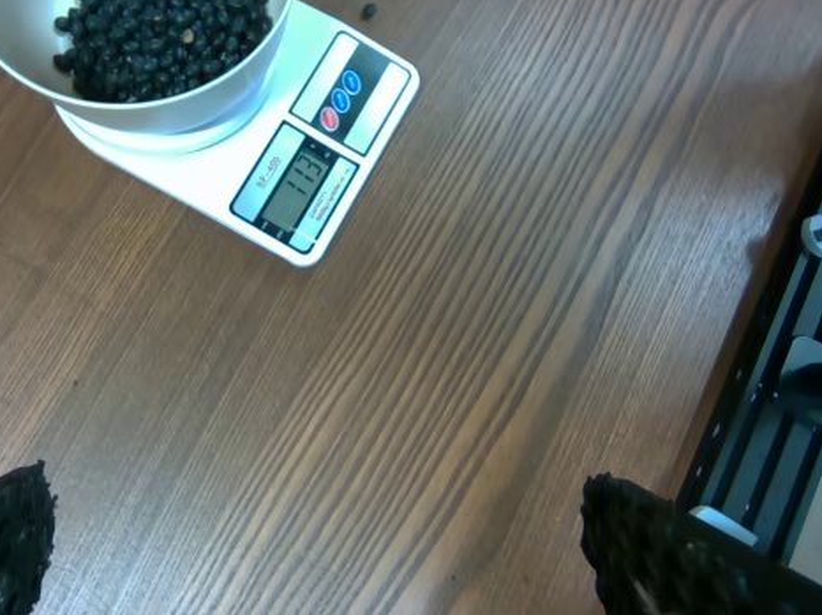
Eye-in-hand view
[request] How far should the hand move laterally to line up with the bowl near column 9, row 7, in cm? Answer in a sentence.
[reply] The lateral move that lines the hand up with the bowl is 16.9 centimeters left.
[request] How far forward is the bowl, measured from the fingertips along where the gripper points, in cm? Answer in a sentence.
[reply] The forward offset of the bowl from the gripper's fingertips along the approach axis is 26.4 centimeters.
[request] Under 20 centimeters from my fingertips to the scale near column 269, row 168? (yes/no)
[reply] No.
[request] How much should the hand move up or down, in its own frame, to line up with the bowl, in cm? Answer in a sentence.
[reply] Measured in the wrist cam image, the bowl's vertical distance from the end effector's aim line is 7.9 centimeters up.
